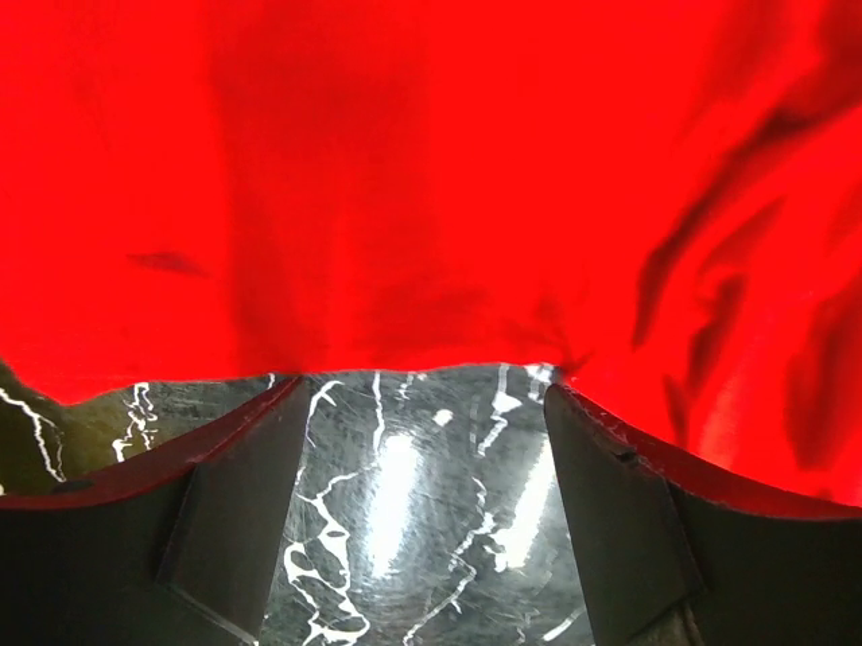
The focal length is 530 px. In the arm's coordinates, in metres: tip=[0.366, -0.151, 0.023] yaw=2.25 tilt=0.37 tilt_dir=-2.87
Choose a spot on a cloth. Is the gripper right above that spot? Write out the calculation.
Cloth: pixel (609, 191)
Where the gripper would land: (421, 375)
Error right in the image ~ 0.048 m
Error up in the image ~ 0.055 m
Image right, in the arm's axes = (cos(yaw), sin(yaw)) = (cos(2.25), sin(2.25)) = (-0.628, 0.778)
Image up, in the arm's axes = (-sin(yaw), cos(yaw)) = (-0.778, -0.628)
Move = error right * image right + error up * image up = 0.048 * (-0.628, 0.778) + 0.055 * (-0.778, -0.628) = (-0.073, 0.003) m
New position = tip + move = (0.366, -0.151) + (-0.073, 0.003) = (0.293, -0.148) m
Distance to move = sqrt((-0.073)**2 + 0.003**2) = 0.073 m
Lined up (within 0.02 m)? 0.073 >= 0.02, so no
